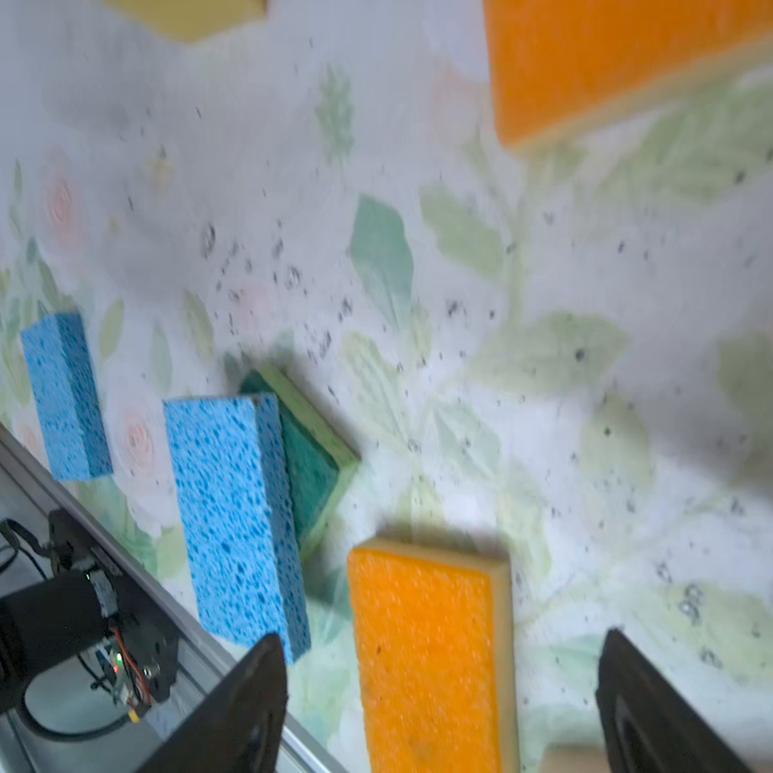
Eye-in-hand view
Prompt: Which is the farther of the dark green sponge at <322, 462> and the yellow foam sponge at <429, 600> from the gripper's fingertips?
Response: The dark green sponge

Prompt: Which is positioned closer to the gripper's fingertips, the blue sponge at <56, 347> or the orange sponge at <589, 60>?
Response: The orange sponge

